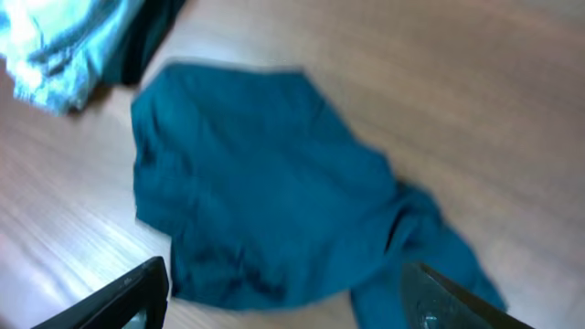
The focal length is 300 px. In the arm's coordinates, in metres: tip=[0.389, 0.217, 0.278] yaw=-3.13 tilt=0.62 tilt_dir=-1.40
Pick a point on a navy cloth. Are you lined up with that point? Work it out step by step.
Navy cloth: at (291, 218)
Spot straight below the gripper: (315, 233)
Error right in the picture ~ -0.028 m
Error up in the picture ~ 0.016 m
Picture right, in the arm's axes = (cos(yaw), sin(yaw)) = (cos(-3.13), sin(-3.13)) = (-1.000, -0.012)
Picture up, in the arm's axes = (-sin(yaw), cos(yaw)) = (0.012, -1.000)
Move = error right * picture right + error up * picture up = -0.028 * (-1.000, -0.012) + 0.016 * (0.012, -1.000) = (0.028, -0.016) m
Goal = tip + move = (0.389, 0.217) + (0.028, -0.016) = (0.417, 0.201) m
Distance to move = sqrt(0.028**2 + (-0.016)**2) = 0.032 m
Lined up (within 0.02 m)? 0.032 >= 0.02, so no
